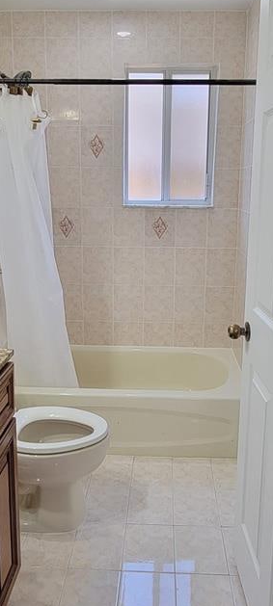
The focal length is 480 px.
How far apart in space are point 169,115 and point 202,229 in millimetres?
730

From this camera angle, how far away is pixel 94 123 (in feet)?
9.49

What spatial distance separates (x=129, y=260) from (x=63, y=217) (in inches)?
19.7

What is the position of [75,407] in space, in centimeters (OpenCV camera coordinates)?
(-30, 51, 245)

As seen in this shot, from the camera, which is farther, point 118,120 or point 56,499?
point 118,120

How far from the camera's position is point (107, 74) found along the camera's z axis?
2.82m

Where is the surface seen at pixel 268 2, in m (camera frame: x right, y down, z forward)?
(0.38, -0.86, 1.31)

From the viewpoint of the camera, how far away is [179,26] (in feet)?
8.90

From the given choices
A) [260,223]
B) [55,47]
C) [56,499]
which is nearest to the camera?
[260,223]

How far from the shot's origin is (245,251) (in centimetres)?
269

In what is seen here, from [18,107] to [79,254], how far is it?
1.03 metres

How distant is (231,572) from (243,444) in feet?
1.67

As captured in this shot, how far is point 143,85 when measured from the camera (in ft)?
8.73

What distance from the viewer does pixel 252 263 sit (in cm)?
152

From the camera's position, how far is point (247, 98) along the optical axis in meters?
2.66

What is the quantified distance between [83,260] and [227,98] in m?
1.32

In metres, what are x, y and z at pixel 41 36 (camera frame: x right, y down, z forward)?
(-0.56, -1.58, 2.77)

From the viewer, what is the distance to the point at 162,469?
2435 millimetres

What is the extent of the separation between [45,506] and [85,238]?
162cm

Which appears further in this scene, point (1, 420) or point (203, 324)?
point (203, 324)

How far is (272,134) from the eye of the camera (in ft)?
4.28

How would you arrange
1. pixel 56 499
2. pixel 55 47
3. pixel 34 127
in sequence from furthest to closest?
pixel 55 47 → pixel 34 127 → pixel 56 499

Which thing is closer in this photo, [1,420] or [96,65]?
[1,420]
